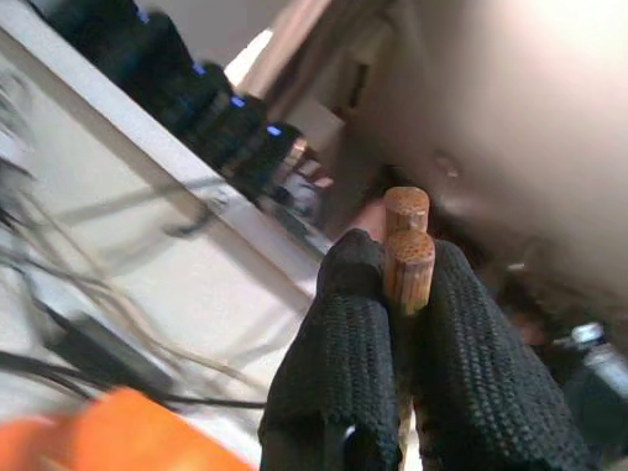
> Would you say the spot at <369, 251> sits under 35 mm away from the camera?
Nope.
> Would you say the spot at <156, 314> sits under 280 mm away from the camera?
Nope.
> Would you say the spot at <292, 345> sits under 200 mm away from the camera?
Yep.
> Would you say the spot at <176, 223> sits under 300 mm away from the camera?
Nope.
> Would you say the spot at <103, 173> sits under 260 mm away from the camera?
Nope.
